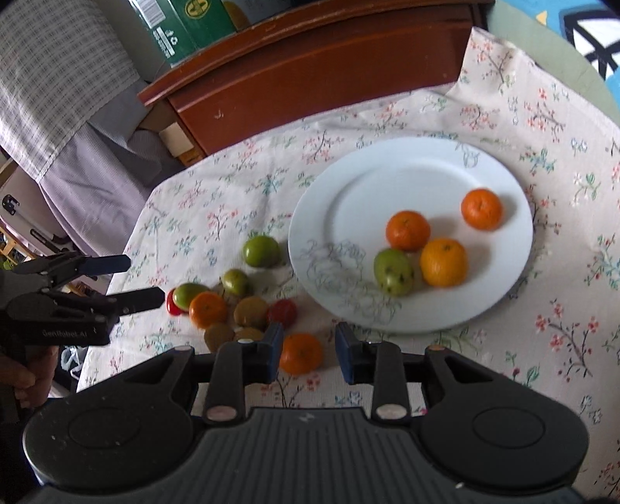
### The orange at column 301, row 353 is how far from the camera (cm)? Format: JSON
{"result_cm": 17.9}

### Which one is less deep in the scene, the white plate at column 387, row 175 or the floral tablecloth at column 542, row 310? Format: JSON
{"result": "floral tablecloth"}

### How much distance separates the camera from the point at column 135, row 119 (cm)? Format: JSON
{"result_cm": 50.5}

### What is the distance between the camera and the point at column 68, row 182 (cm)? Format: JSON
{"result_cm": 46.8}

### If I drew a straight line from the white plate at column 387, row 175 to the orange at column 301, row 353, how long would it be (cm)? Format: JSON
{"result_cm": 18.5}

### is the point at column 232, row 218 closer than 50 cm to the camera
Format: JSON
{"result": true}

